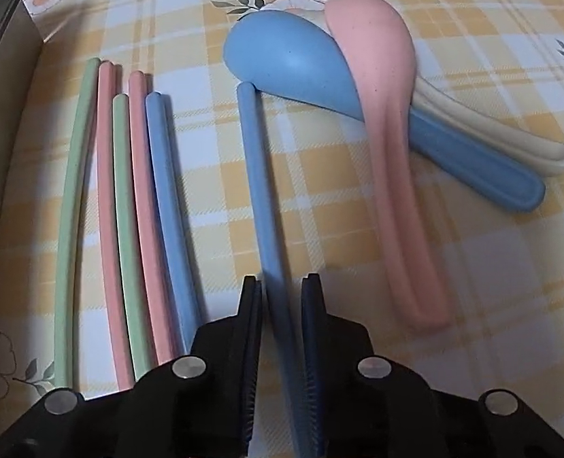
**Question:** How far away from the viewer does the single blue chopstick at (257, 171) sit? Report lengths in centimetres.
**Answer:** 15.0 centimetres

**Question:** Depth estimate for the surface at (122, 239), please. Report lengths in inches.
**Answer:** 5.6 inches

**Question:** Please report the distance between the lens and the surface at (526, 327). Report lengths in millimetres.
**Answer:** 125 millimetres

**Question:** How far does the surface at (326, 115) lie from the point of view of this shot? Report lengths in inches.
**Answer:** 6.4 inches

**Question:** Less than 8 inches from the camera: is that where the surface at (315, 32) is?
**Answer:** yes

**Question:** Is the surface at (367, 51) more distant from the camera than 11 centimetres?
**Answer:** yes

